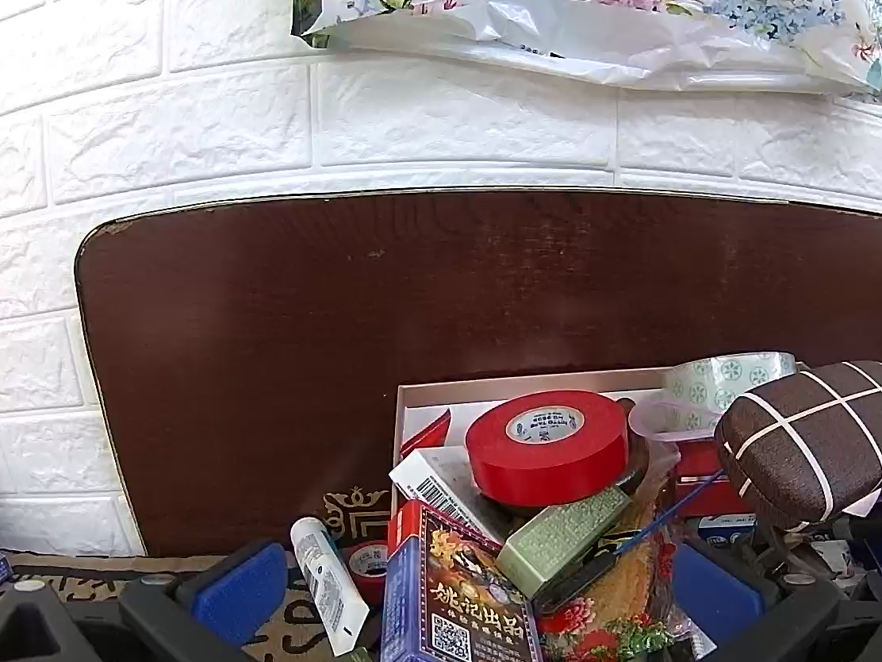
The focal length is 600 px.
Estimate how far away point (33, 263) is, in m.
0.32
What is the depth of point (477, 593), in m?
0.21
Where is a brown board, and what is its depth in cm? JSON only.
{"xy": [543, 305], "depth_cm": 37.4}
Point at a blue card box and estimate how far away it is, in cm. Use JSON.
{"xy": [460, 615], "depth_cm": 19.5}
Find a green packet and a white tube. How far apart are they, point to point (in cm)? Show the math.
Green packet: at (563, 540), depth ≈ 22.8 cm
White tube: at (329, 583), depth ≈ 33.8 cm
Gap in the image plane ≈ 13.4 cm
Depth gap = 33.8 − 22.8 = 11.0 cm
Distance = √(gap in the image plane² + depth gap²) = √(13.4² + 11.0²) = 17.3 cm
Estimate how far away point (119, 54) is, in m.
0.28
